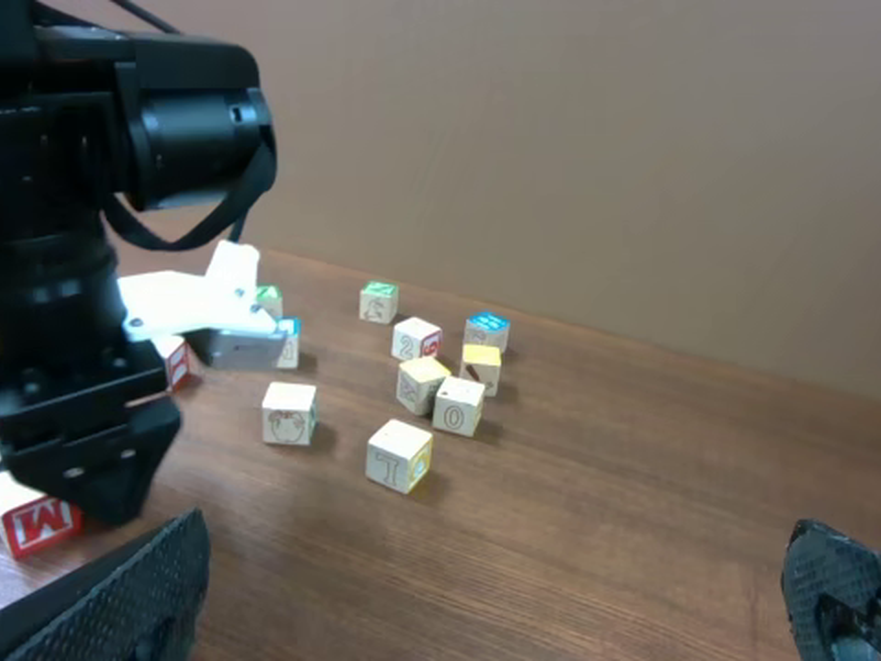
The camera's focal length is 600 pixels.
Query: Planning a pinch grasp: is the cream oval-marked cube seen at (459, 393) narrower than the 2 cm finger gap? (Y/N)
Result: N
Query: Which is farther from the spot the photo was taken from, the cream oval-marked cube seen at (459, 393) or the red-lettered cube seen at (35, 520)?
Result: The cream oval-marked cube
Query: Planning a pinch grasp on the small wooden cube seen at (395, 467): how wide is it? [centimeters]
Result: 4.0 cm
